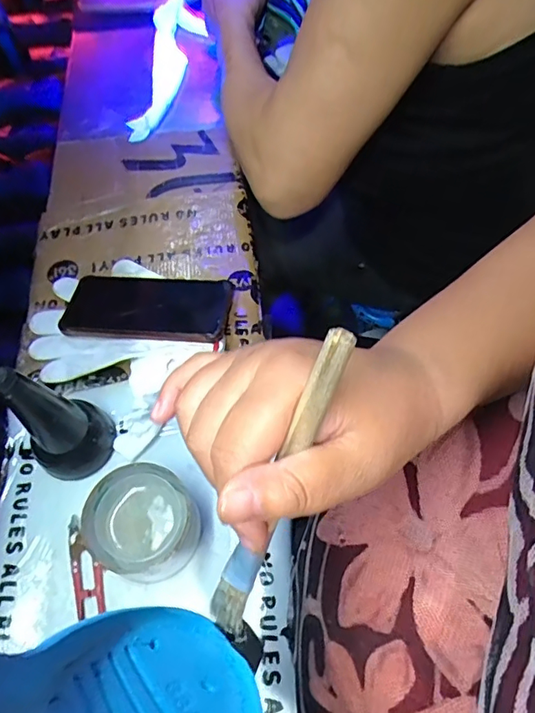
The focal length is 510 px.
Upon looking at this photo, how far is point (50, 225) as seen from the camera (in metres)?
0.617

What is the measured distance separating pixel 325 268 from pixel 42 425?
466mm

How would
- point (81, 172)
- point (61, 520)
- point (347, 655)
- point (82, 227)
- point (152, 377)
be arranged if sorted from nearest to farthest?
point (347, 655) < point (61, 520) < point (152, 377) < point (82, 227) < point (81, 172)

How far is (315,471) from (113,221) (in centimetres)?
51.0

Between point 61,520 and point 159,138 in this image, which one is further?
point 159,138

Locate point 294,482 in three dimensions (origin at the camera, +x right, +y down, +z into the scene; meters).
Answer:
(0.010, 0.046, 0.184)

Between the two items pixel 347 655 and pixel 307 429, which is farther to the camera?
pixel 347 655

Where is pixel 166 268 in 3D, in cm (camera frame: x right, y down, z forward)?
(-11.5, -10.0, 57.9)

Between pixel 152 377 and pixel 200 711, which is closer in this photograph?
pixel 200 711

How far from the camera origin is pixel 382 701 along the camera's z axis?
235mm

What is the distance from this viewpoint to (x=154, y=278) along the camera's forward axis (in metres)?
0.566

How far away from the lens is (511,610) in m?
0.182

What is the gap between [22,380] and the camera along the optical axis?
36.2cm

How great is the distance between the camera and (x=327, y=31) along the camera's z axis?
439mm

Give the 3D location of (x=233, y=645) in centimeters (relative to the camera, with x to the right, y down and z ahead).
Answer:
(-1.6, 13.7, 24.2)

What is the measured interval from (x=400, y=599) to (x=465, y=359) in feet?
0.393

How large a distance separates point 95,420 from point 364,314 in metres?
0.489

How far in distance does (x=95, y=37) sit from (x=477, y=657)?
97.5cm

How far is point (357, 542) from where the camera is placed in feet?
0.918

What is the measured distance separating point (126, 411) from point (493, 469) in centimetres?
33.9

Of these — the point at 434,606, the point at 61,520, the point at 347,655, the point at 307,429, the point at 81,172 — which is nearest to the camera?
the point at 307,429

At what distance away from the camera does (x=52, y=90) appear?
813mm

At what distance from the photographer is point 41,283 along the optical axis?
568mm
